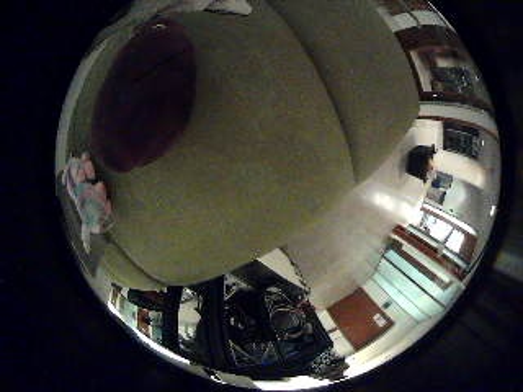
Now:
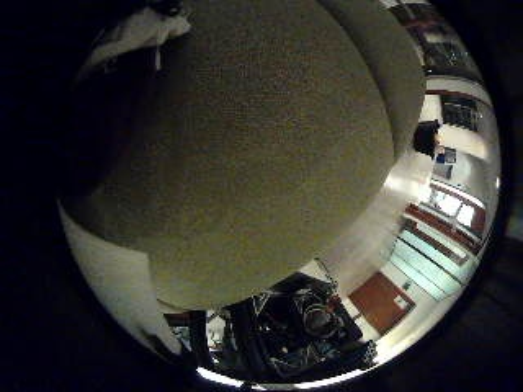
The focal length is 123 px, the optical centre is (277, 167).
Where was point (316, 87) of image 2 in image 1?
[273, 126]
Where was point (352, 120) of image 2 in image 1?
[301, 148]
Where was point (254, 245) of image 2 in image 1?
[223, 223]
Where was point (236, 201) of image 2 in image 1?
[215, 191]
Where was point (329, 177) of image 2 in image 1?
[278, 186]
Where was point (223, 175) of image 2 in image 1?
[210, 175]
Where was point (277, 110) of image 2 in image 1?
[244, 141]
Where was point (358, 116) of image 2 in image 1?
[309, 146]
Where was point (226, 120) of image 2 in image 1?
[215, 144]
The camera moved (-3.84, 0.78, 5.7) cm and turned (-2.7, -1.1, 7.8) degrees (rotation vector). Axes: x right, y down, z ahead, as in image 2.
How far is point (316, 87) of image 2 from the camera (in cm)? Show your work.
Same point in image 1: (273, 126)
Lens distortion: too large to triangulate
Depth by eye ≈ 8.1 cm
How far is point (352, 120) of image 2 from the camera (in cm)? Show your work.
Same point in image 1: (301, 148)
Lens distortion: too large to triangulate
Depth by eye ≈ 9.8 cm
